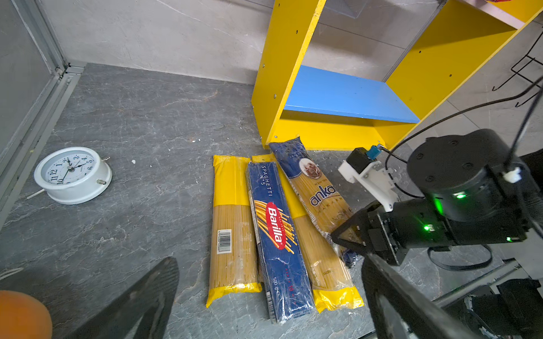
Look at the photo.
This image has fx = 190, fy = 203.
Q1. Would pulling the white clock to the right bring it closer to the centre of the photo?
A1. yes

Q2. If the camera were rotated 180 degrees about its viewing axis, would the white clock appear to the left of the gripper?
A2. no

